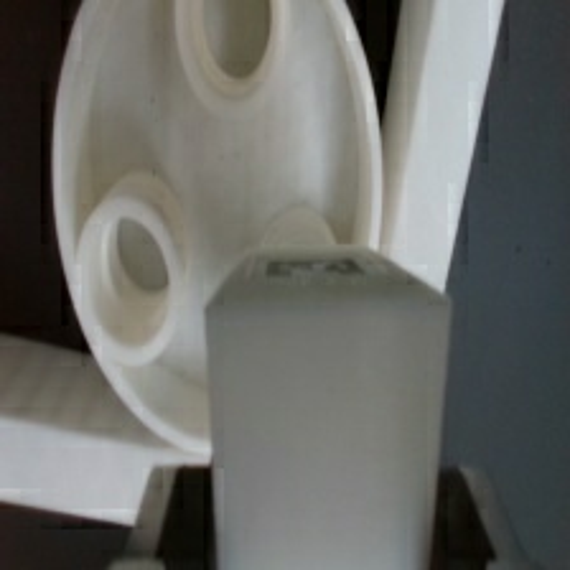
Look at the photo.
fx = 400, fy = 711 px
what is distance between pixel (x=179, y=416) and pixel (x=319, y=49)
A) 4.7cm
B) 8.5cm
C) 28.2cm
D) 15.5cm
B
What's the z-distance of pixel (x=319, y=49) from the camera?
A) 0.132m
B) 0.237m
A
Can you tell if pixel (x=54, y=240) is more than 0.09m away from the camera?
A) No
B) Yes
B
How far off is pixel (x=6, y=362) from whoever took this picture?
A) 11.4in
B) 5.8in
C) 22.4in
B
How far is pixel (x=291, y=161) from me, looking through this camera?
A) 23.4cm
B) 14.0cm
B
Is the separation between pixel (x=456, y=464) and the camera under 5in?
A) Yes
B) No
B
